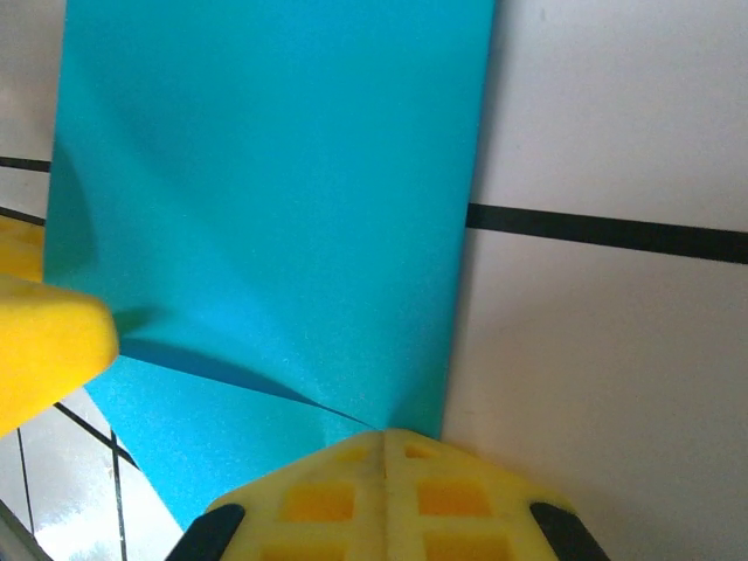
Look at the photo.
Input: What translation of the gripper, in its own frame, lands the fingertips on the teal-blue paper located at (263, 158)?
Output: It's 1.0 in to the left, 2.1 in up and 1.1 in forward.
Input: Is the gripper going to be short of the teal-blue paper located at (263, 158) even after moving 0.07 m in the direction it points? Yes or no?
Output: no
